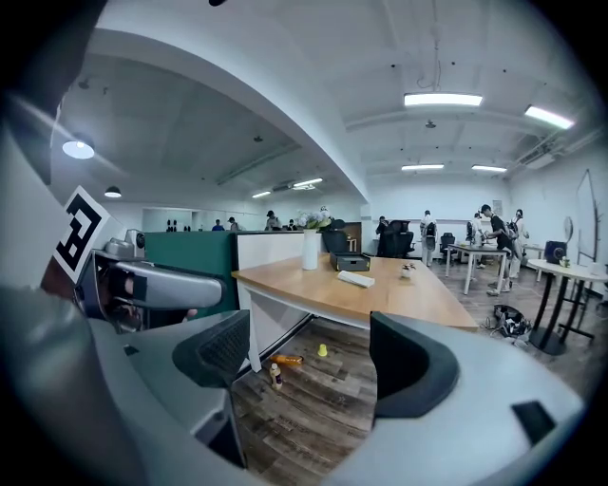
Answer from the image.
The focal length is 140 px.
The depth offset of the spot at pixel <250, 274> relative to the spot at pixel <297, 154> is -323 cm.
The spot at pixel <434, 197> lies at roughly 372 cm from the camera.
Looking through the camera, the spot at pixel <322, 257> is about 121 cm away.
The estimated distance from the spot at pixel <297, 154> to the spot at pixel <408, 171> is 382 cm.
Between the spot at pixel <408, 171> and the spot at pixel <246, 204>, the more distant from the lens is the spot at pixel <246, 204>.
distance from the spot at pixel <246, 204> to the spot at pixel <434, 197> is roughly 727 cm
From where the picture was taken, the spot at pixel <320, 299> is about 46 cm away.
